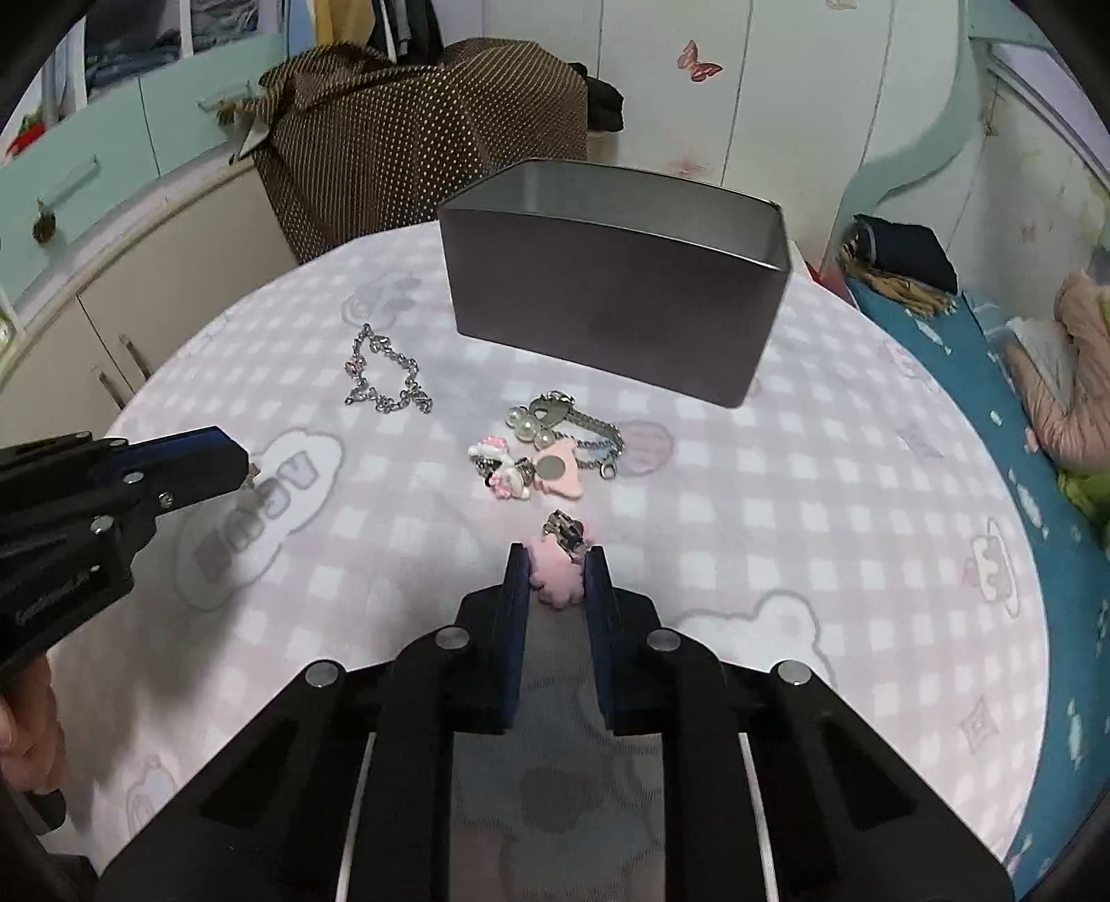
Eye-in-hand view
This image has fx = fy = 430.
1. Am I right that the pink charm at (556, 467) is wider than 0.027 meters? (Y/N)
N.
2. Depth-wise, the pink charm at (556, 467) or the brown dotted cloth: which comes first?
The pink charm.
